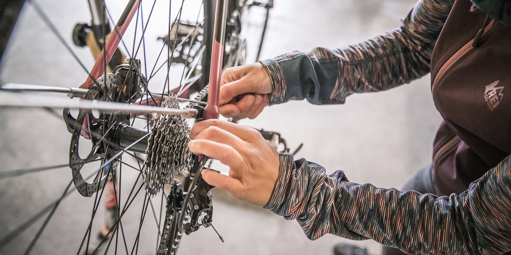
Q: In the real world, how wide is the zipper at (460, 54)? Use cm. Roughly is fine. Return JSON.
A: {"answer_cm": 1}
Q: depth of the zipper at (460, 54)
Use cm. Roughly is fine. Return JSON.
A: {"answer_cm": 61}
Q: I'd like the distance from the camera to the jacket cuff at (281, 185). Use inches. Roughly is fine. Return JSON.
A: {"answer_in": 20}
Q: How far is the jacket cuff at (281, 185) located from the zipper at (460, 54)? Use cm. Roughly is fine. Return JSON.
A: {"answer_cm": 35}
